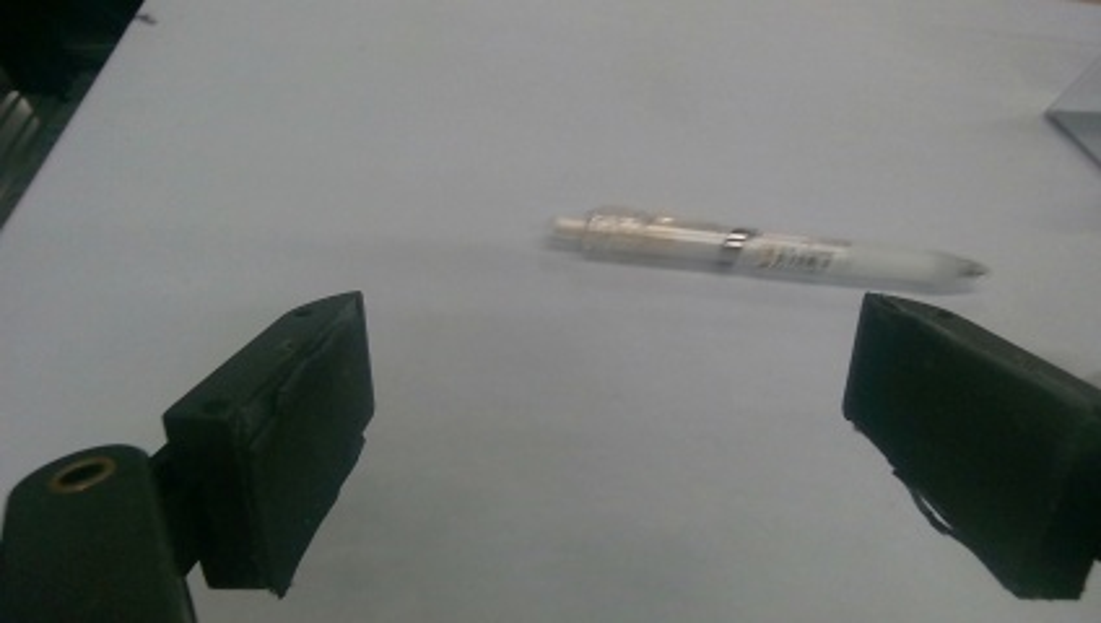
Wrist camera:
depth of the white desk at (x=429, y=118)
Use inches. Roughly 7.8 in.
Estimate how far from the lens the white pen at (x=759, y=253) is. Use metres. Roughly 0.183 m.
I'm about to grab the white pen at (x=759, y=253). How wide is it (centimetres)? Roughly 1.5 cm.
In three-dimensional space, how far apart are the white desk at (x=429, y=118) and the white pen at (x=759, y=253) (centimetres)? Roughly 12.2 cm.
